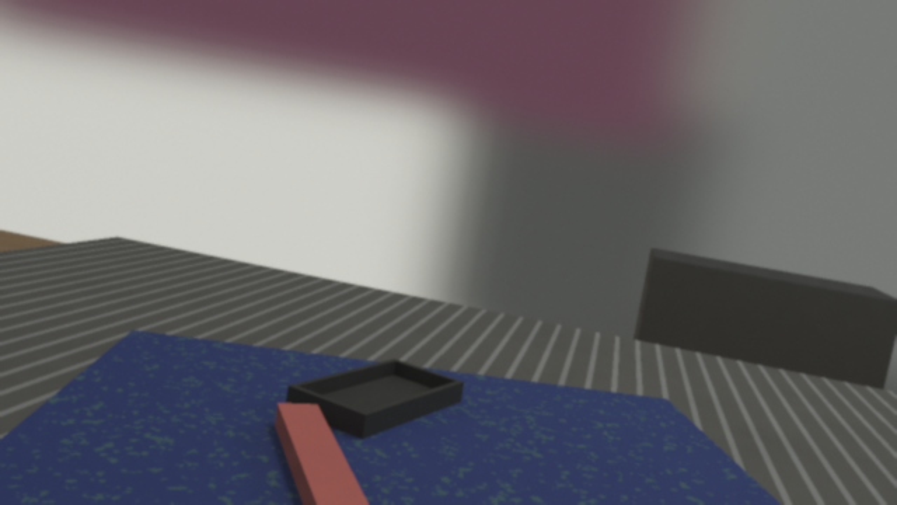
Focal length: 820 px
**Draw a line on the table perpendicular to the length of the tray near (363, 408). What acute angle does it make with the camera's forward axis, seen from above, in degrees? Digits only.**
58

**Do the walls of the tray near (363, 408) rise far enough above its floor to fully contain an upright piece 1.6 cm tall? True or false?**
false

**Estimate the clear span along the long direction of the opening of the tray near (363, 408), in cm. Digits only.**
10.1

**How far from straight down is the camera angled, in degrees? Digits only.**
82

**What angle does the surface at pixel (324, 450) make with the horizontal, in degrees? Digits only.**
0

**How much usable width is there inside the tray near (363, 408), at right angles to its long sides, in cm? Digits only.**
5.0

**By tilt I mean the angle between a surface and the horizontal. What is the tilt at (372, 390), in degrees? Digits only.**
0

